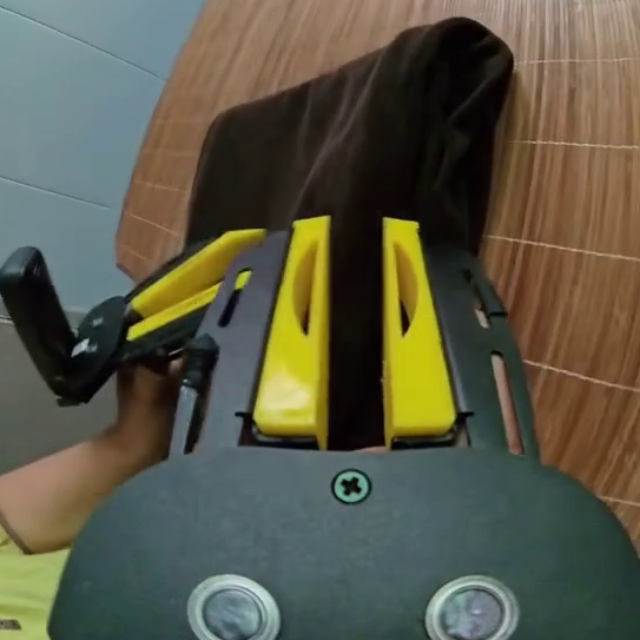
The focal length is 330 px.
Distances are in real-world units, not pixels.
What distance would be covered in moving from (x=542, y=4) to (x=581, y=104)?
104 millimetres

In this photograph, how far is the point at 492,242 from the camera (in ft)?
0.591

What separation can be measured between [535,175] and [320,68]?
26.6 cm

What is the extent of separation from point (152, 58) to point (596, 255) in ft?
4.882

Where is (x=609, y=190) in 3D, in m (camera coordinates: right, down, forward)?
(0.165, -0.064, 0.128)

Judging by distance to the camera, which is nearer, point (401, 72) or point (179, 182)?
point (401, 72)

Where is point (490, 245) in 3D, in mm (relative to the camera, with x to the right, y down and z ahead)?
(106, -42, 181)

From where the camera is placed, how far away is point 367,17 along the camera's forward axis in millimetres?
244

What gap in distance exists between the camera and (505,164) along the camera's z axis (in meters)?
0.170

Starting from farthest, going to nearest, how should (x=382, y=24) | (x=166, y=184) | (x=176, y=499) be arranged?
(x=166, y=184) > (x=382, y=24) > (x=176, y=499)

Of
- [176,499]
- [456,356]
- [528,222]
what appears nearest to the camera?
[176,499]

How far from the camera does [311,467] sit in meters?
0.056

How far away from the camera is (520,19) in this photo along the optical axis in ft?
0.474

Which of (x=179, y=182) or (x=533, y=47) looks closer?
(x=533, y=47)

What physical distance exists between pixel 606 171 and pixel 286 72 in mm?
365

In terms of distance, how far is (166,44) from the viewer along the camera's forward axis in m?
0.921

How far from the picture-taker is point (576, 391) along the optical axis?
148 mm

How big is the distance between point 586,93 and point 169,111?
2.313 feet

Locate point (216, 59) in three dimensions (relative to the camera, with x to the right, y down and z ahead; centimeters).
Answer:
(-20.9, -45.8, 45.9)

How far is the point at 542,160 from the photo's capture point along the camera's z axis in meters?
0.154

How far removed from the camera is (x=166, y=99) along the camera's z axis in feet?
1.840

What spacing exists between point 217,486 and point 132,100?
142.5 cm
